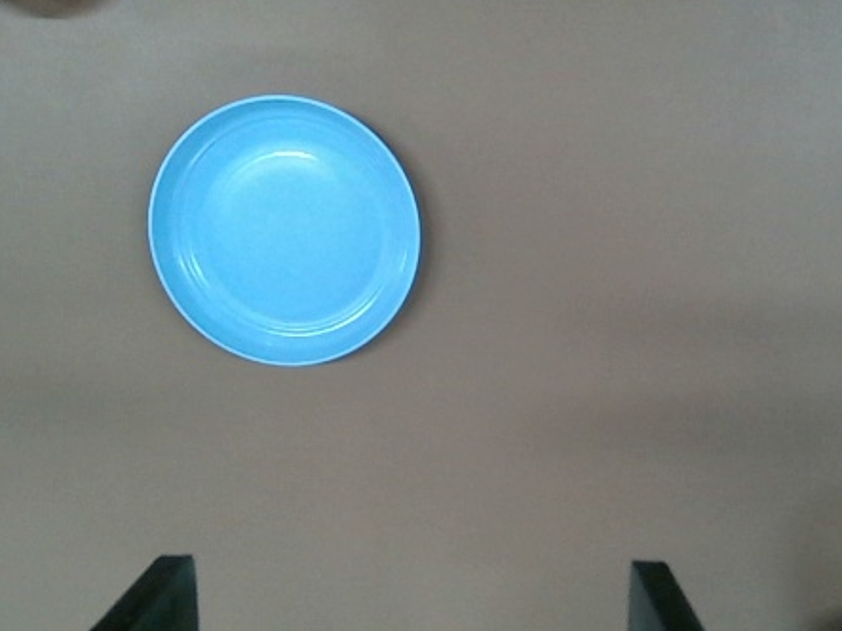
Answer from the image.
Does the blue plate at <284, 230> lie closer than 54 centimetres to the tips of the claw?
A) No B) Yes
B) Yes
